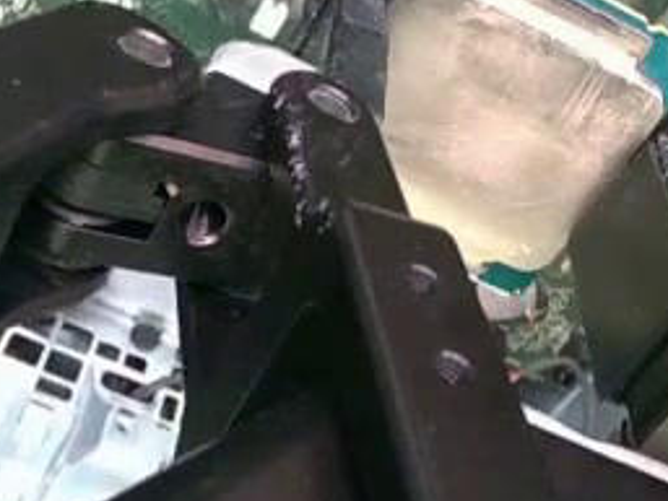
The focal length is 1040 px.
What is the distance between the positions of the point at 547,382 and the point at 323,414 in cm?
27.9

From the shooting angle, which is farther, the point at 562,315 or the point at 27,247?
the point at 562,315

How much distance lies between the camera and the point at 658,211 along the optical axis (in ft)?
0.447

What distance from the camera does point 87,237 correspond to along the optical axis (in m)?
0.102

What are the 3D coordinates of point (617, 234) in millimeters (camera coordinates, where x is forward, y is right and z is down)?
(144, 40, -2)

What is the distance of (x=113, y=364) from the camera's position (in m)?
0.352

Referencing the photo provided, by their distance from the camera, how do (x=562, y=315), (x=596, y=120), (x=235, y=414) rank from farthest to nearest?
(x=562, y=315), (x=596, y=120), (x=235, y=414)

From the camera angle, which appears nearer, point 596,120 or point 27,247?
point 27,247

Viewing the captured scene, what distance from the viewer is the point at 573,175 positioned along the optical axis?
15.0cm

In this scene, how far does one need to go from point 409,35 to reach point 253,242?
44 millimetres

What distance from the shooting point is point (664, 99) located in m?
0.143

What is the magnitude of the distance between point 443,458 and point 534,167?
0.086 meters

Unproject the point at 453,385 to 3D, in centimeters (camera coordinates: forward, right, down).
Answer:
(7.8, 0.9, 1.0)

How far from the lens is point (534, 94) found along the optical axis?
0.142 metres

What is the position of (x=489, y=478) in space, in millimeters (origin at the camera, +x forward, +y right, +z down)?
(71, 11, 15)

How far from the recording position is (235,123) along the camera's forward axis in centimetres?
11.3

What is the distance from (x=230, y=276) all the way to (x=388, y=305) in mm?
33

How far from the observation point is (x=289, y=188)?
3.96 inches

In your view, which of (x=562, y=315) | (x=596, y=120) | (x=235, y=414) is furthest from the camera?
(x=562, y=315)

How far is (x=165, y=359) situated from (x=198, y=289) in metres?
0.257

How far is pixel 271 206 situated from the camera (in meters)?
0.106

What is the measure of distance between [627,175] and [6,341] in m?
0.241
